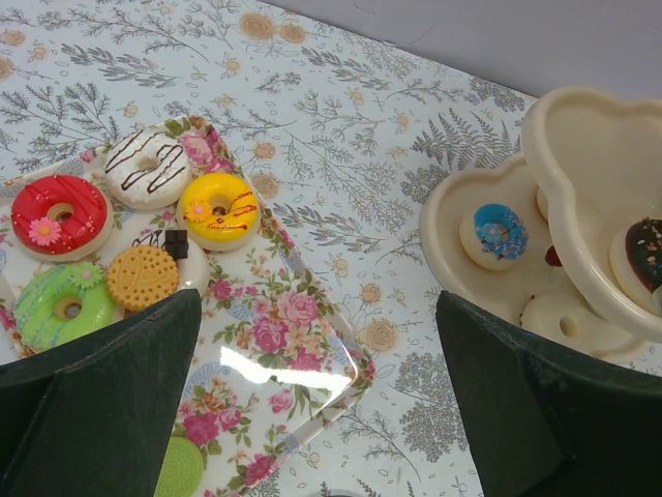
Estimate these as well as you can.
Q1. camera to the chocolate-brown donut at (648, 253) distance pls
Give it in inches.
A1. About 10.2 inches

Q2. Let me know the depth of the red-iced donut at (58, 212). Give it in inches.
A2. About 11.9 inches

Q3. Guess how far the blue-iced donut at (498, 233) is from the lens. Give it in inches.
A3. About 15.4 inches

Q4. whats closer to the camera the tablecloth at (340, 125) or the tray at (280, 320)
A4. The tray

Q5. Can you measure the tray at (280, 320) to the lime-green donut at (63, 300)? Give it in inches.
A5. About 6.3 inches

